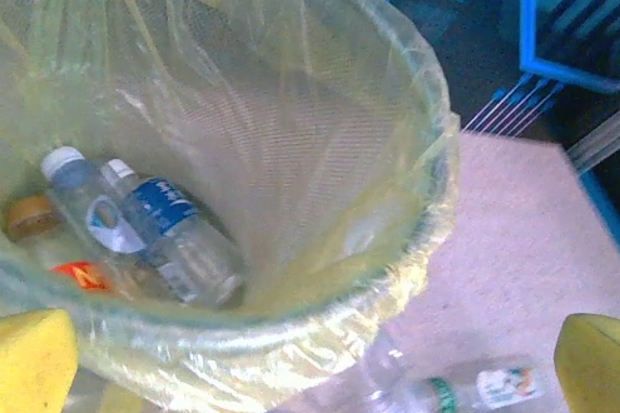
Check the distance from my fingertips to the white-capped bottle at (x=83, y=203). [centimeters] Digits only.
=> 35.6
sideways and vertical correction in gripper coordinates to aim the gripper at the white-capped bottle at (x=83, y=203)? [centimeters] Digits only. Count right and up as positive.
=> [-19.0, -14.0]
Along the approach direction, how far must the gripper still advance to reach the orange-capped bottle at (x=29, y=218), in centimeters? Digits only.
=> 24.6
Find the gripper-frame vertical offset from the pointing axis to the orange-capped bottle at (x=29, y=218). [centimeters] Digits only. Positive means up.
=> -14.2
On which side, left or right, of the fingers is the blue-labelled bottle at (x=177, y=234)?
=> left
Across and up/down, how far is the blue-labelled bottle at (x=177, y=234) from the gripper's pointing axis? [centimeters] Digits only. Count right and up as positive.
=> [-11.3, -16.4]
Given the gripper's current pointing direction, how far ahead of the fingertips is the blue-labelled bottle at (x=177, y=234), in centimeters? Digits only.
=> 25.7
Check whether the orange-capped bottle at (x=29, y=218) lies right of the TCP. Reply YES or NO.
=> NO.
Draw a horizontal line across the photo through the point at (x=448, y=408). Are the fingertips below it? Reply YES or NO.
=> NO.
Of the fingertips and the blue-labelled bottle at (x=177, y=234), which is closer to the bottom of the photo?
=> The fingertips.
